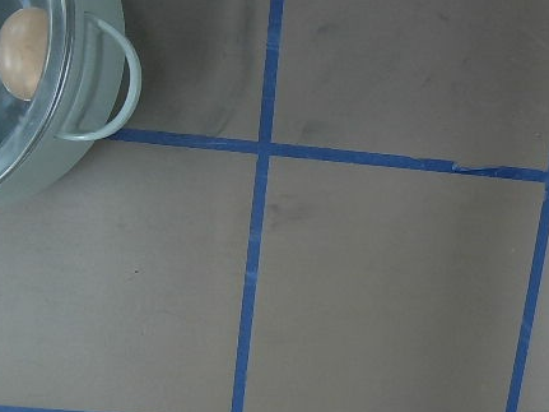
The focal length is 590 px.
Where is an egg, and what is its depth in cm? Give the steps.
Pixel: (23, 35)
Endpoints: (14, 96), (27, 7)
Size in the image = √((27 - 14)² + (96 - 7)²) = 90 px
Actual size ≈ 5.7 cm
Depth = focal length · actual size / size in the image = 590 · 5.7 / 90 = 37.4 cm
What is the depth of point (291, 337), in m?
0.494
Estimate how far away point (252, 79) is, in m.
0.458
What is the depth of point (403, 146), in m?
0.472
